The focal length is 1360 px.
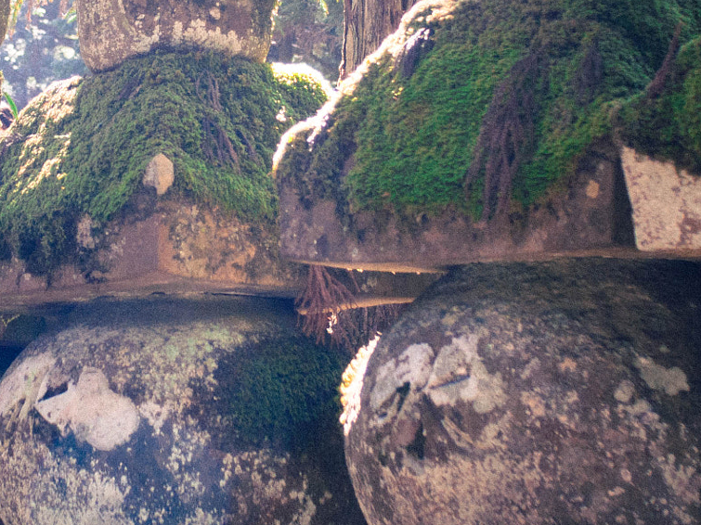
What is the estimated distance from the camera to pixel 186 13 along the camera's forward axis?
2531mm

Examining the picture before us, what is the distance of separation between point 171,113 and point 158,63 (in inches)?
6.8

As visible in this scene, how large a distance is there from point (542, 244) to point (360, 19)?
1.81 m

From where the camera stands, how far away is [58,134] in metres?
2.51

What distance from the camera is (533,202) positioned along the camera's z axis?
1.89 m

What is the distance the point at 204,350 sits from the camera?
90.9 inches

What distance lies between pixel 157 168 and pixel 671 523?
941 mm

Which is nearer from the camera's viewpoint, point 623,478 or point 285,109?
point 623,478

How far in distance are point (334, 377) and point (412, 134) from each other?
56 centimetres

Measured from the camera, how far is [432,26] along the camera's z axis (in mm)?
2230

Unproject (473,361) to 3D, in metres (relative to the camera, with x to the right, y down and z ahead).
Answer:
(0.17, 0.13, 1.95)

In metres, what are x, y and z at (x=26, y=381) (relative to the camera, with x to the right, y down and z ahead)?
(-0.57, 0.21, 2.37)

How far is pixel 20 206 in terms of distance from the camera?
7.75ft

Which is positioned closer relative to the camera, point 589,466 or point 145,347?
point 589,466

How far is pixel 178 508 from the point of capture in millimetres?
2214

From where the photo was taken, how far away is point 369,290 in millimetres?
2417

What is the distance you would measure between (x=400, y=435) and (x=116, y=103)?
34.6 inches

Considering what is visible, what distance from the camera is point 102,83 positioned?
2552mm

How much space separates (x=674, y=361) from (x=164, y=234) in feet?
2.56

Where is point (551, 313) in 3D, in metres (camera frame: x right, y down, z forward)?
(0.27, 0.07, 1.97)

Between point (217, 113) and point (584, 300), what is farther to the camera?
point (217, 113)
